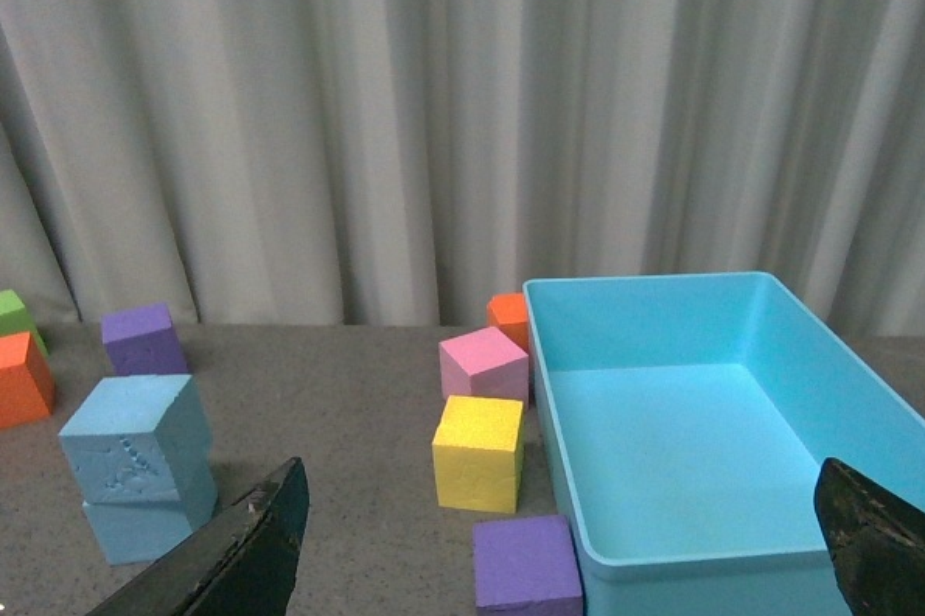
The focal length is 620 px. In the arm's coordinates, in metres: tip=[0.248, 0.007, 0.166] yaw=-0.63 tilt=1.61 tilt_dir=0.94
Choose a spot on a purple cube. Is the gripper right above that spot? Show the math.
Purple cube: pixel (530, 596)
Going straight down, the gripper lands: below the image
Offset right in the image ≈ 0.004 m
Offset up in the image ≈ 0.151 m
Image right, in the arm's axes = (cos(yaw), sin(yaw)) = (cos(-0.63), sin(-0.63)) = (0.808, -0.589)
Image up, in the arm's axes = (-sin(yaw), cos(yaw)) = (0.589, 0.808)
Move = offset right · image right + offset up · image up = 0.004 · (0.808, -0.589) + 0.151 · (0.589, 0.808) = (0.092, 0.120) m
Goal = tip + move = (0.248, 0.007) + (0.092, 0.120) = (0.340, 0.127) m
Distance to move = √(0.092² + 0.120²) = 0.151 m
Lined up (within 0.02 m)? 0.151 ≥ 0.02, so no
